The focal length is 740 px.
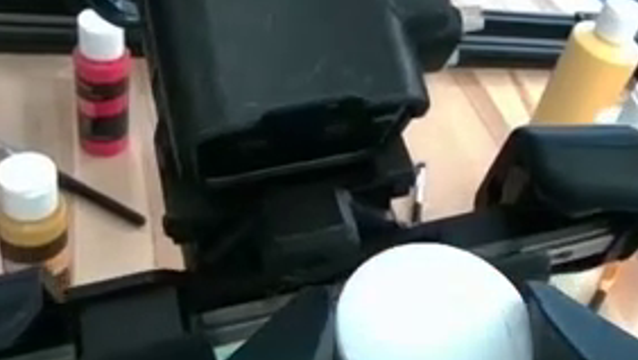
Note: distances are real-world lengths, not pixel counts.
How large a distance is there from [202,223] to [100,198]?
12.95 inches

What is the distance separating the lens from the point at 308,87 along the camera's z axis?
0.446 ft

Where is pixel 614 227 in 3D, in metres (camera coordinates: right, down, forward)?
(0.077, 0.012, 0.186)

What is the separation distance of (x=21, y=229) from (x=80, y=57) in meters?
0.142

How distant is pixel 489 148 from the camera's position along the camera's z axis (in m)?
0.604

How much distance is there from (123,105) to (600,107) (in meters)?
0.323

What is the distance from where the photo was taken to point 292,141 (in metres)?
0.149

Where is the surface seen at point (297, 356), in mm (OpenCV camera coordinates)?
(-2, 19, 80)

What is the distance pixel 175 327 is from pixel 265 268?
0.025 meters

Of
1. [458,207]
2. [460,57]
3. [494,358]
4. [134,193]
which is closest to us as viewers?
[494,358]

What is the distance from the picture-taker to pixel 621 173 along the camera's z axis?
17.4 cm

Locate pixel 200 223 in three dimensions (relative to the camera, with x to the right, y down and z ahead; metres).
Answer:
(-0.027, 0.010, 0.173)

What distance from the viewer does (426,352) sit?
0.306 ft

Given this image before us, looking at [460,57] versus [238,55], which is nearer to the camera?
[238,55]

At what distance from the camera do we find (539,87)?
2.264 ft

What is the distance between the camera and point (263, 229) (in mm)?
171

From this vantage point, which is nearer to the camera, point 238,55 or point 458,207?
point 238,55

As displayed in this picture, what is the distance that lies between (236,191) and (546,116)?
40.0 cm

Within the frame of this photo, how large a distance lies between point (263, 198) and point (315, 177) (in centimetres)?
1.3

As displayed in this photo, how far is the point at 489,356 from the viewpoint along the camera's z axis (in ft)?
0.308

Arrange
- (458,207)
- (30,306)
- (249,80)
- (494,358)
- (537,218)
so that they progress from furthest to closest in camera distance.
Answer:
1. (458,207)
2. (537,218)
3. (30,306)
4. (249,80)
5. (494,358)

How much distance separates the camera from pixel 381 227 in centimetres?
18.4

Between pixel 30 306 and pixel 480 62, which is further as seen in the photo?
pixel 480 62
